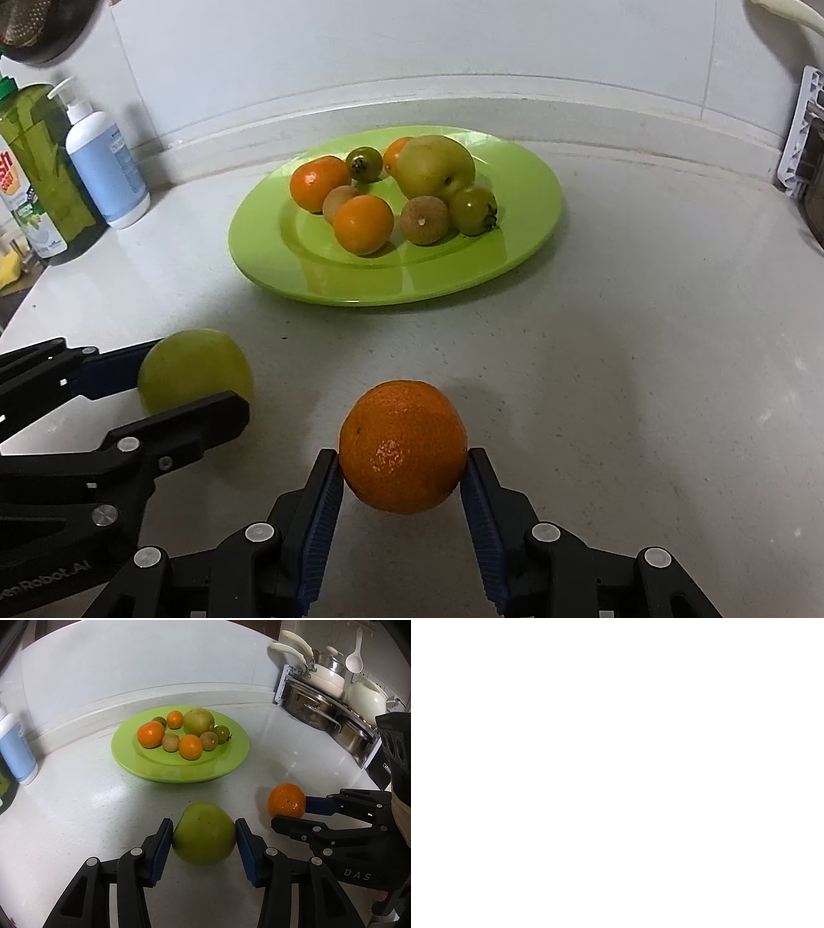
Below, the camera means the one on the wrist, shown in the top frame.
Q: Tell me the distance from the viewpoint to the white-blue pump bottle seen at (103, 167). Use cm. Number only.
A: 27.1
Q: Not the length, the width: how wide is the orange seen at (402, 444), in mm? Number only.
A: 38
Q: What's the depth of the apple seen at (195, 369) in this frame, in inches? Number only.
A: 5.1
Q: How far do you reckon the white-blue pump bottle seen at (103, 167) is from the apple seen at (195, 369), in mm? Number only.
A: 327
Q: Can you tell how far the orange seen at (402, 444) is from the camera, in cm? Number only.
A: 10.2
